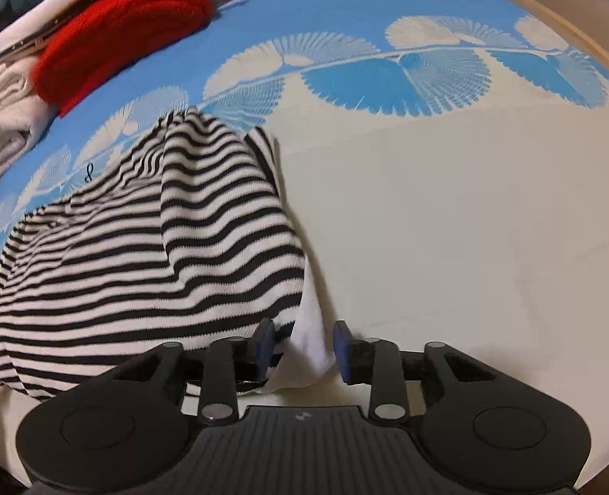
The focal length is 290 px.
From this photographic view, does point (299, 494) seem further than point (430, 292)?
No

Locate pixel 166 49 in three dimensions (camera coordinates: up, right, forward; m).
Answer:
(0.535, -0.366, 0.584)

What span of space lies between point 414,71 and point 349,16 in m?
0.256

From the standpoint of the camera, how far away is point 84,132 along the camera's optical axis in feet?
1.576

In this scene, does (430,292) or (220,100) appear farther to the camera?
(220,100)

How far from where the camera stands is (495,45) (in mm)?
303

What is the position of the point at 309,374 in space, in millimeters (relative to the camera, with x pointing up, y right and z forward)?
(-65, 2, 141)

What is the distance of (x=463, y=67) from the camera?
0.286 m

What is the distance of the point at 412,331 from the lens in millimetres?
173

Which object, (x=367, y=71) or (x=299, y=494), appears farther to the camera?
(x=367, y=71)

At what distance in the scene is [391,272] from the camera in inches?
7.68

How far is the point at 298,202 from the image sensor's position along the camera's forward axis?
0.240 metres

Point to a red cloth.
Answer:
[118, 37]

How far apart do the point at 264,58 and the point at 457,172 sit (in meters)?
0.347

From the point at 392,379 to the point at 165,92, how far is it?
548 millimetres

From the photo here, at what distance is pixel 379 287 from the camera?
19.2 cm

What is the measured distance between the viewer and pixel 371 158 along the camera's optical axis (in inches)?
9.63

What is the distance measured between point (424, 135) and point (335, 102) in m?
0.106
